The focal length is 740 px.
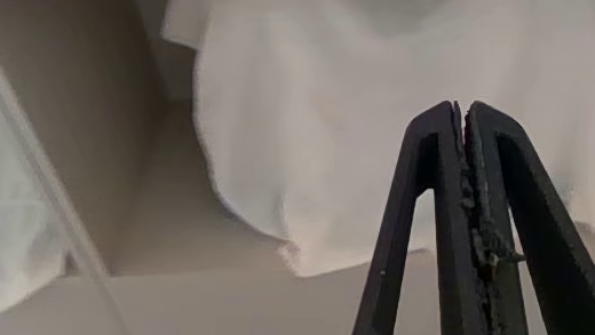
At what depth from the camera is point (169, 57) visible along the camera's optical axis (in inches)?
44.33

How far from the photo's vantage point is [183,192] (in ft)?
3.305

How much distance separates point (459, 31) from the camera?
0.744m

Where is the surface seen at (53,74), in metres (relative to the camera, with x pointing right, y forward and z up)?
(-0.253, 0.816, 0.098)

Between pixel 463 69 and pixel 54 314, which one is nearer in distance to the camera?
pixel 463 69

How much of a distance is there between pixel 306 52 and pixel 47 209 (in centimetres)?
33.1

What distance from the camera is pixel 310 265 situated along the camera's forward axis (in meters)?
0.868

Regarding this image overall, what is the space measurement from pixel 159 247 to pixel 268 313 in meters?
0.158

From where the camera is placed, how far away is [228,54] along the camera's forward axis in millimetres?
791

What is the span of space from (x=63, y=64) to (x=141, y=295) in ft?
0.959

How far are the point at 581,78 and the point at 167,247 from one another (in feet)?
1.753

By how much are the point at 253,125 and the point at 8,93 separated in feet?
0.803

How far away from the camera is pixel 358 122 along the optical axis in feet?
2.687

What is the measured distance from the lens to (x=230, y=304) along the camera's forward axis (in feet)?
3.090

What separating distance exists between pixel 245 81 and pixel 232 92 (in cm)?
1.9

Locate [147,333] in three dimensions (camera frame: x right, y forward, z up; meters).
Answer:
(-0.193, 0.998, -0.216)

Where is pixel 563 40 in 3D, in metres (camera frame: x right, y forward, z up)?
(0.271, 0.726, 0.131)

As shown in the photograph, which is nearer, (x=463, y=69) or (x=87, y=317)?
(x=463, y=69)

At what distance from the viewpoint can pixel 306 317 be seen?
94.8 cm

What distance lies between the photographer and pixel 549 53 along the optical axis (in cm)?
73.7

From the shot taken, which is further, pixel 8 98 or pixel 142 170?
pixel 142 170
